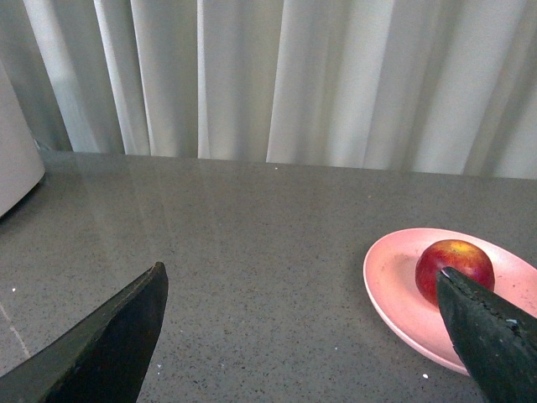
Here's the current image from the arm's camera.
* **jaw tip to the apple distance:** 33.5cm
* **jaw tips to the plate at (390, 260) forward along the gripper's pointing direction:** 28.0cm
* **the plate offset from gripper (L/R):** 15.9cm right
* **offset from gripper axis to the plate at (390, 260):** 15.9cm right, 22.2cm down
